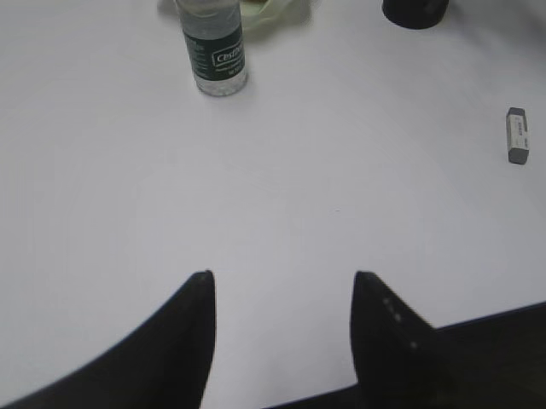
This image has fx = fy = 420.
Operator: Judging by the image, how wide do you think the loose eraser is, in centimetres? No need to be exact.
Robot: 2cm
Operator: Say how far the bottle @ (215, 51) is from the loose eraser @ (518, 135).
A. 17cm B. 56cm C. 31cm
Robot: C
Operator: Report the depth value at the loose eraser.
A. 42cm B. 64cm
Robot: A
